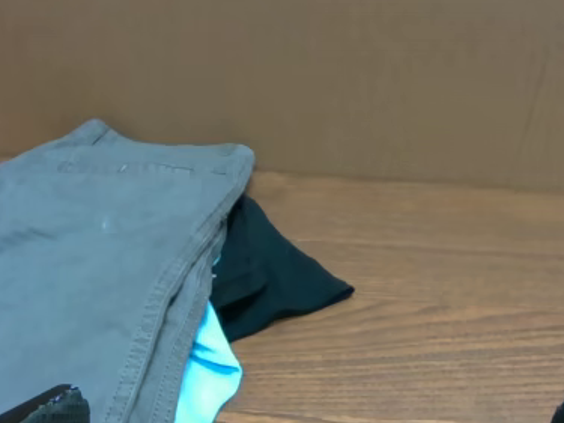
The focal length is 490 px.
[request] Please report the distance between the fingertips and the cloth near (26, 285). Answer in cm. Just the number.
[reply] 30.7
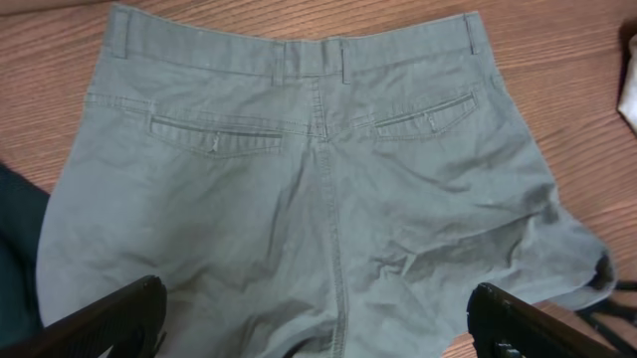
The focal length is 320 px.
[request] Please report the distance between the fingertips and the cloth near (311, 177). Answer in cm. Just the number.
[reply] 26.2
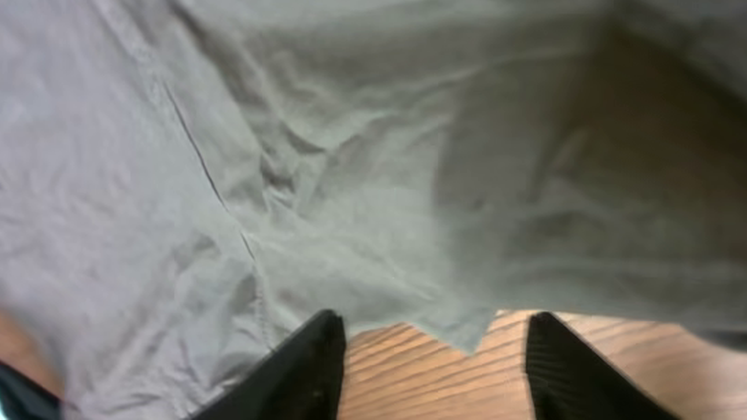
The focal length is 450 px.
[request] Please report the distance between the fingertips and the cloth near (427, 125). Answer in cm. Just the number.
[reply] 12.3
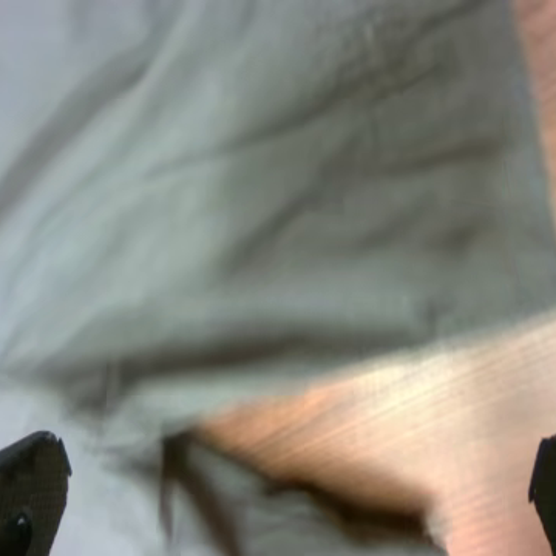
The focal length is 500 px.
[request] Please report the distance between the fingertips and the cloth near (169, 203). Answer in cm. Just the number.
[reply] 16.0
